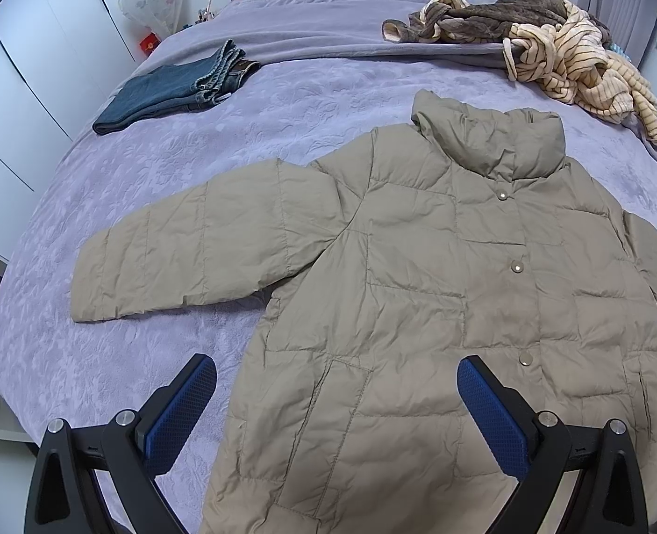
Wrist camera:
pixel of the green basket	not in view
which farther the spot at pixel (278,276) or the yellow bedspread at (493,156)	yellow bedspread not visible
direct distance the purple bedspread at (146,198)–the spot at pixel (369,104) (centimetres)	38.7
